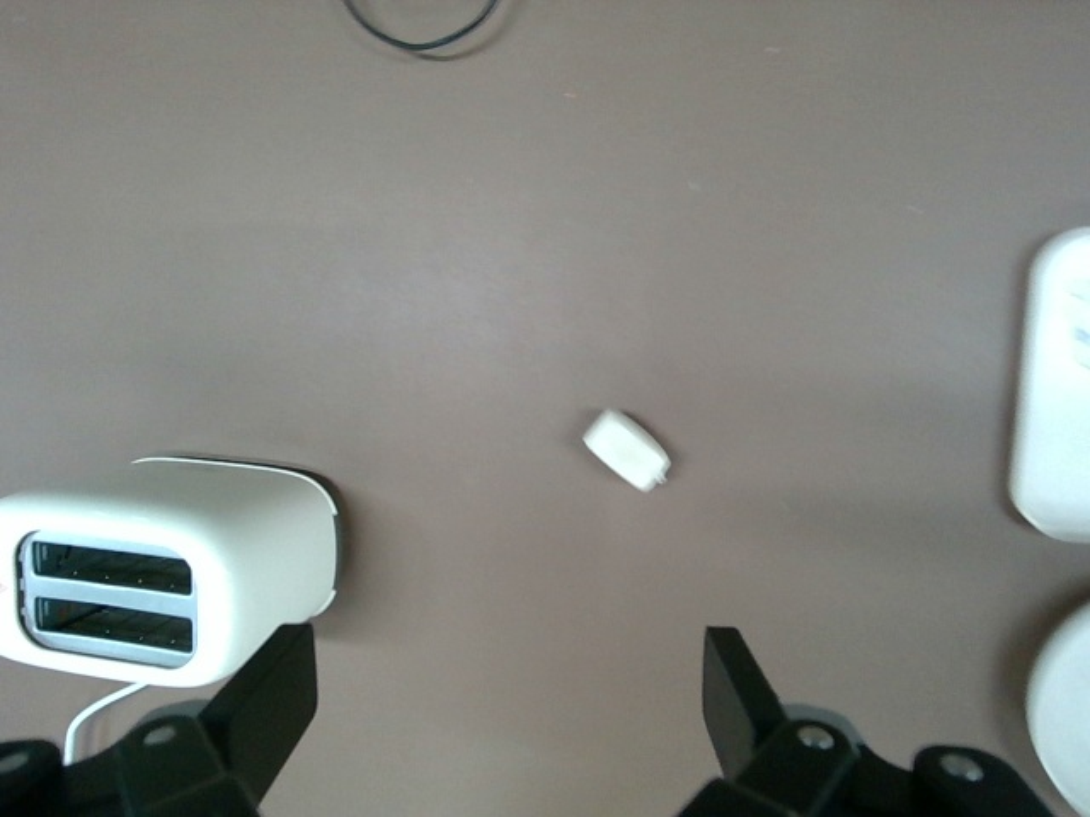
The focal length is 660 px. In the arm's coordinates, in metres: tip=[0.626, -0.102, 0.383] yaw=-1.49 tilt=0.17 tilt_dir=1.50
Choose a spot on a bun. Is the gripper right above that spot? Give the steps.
Bun: pixel (624, 448)
Where the gripper would land: (616, 465)
Gap right in the image ~ 0.006 m
Gap up in the image ~ 0.014 m
Image right, in the arm's axes = (cos(yaw), sin(yaw)) = (cos(-1.49), sin(-1.49)) = (0.081, -0.997)
Image up, in the arm's axes = (-sin(yaw), cos(yaw)) = (0.997, 0.081)
Move = gap right * image right + gap up * image up = 0.006 * (0.081, -0.997) + 0.014 * (0.997, 0.081) = (0.014, -0.005) m
Goal = tip + move = (0.626, -0.102) + (0.014, -0.005) = (0.640, -0.107) m
Length of the move = sqrt(0.014**2 + (-0.005)**2) = 0.015 m
Lined up (within 0.02 m)? 0.015 < 0.02, so yes
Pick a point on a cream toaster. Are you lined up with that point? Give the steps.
Cream toaster: pixel (171, 572)
Where the gripper would land: (616, 465)
Gap right in the image ~ -0.313 m
Gap up in the image ~ -0.063 m
Image right, in the arm's axes = (cos(yaw), sin(yaw)) = (cos(-1.49), sin(-1.49)) = (0.081, -0.997)
Image up, in the arm's axes = (-sin(yaw), cos(yaw)) = (0.997, 0.081)
Move = gap right * image right + gap up * image up = -0.313 * (0.081, -0.997) + (-0.063) * (0.997, 0.081) = (-0.088, 0.307) m
Goal = tip + move = (0.626, -0.102) + (-0.088, 0.307) = (0.538, 0.205) m
Length of the move = sqrt((-0.088)**2 + 0.307**2) = 0.319 m
Lined up (within 0.02 m)? 0.319 >= 0.02, so no
